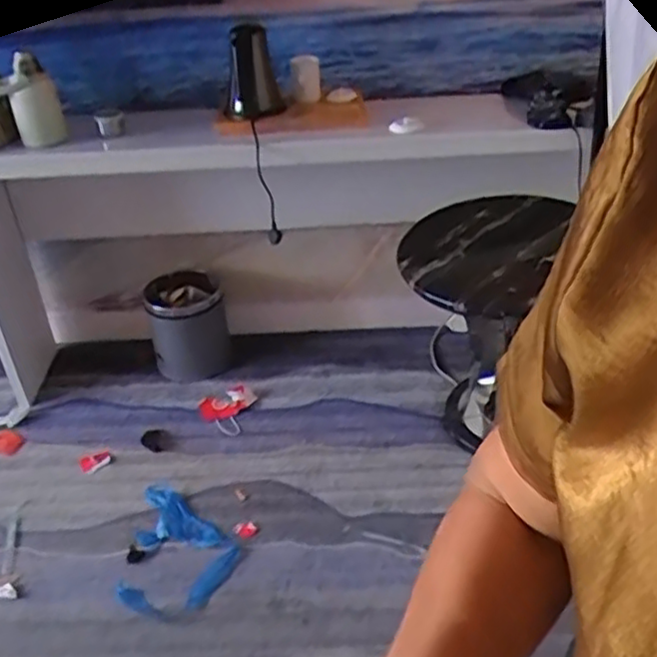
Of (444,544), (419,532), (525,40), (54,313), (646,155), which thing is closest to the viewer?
(646,155)

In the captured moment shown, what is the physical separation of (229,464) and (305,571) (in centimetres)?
38.0

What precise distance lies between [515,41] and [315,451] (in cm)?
121.0

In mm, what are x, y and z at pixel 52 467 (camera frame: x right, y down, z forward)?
(-721, 364, 1801)

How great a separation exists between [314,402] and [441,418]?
0.369 m

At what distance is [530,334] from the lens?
36.3cm

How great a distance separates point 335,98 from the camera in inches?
71.16

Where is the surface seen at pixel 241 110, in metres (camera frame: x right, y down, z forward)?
(-0.221, -0.552, 1.744)

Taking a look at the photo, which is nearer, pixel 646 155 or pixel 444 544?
pixel 646 155

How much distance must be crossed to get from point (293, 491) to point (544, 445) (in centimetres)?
140.3

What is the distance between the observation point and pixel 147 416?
6.342 ft

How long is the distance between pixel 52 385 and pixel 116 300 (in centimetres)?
34.6

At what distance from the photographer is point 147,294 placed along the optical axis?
216.7cm

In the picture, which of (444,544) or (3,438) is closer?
(444,544)

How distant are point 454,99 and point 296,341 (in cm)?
88.8

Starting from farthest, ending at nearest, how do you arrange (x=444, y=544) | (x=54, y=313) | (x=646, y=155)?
(x=54, y=313) → (x=444, y=544) → (x=646, y=155)

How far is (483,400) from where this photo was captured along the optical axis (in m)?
1.884

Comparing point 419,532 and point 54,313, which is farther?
point 54,313

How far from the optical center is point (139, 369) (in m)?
2.153

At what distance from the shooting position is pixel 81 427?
191.2 centimetres

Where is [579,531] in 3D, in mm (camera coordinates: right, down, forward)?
(99, 80, 271)

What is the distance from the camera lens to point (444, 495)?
1661 mm

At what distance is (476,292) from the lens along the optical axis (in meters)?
1.409
